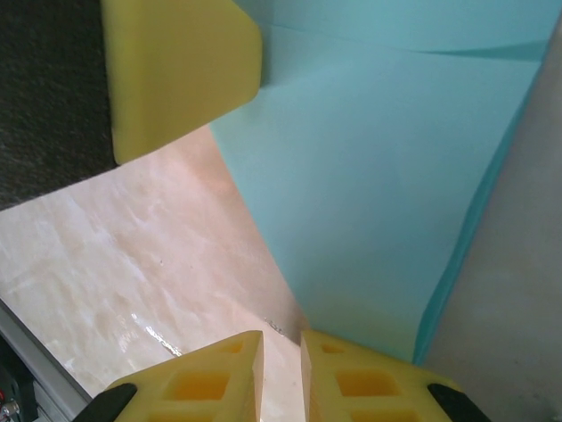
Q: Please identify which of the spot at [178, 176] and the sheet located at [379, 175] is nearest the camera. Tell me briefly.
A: The sheet located at [379, 175] sits closer.
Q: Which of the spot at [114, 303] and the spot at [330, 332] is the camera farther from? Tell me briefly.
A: That's the spot at [114, 303].
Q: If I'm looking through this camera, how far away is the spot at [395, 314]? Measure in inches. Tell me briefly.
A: 3.1 inches, roughly.
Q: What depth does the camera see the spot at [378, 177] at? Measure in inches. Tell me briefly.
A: Estimated at 2.9 inches.
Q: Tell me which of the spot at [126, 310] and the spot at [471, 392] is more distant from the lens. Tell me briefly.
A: The more distant is the spot at [126, 310].
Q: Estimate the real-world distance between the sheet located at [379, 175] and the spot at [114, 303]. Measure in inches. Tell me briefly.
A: Estimated: 5.3 inches.
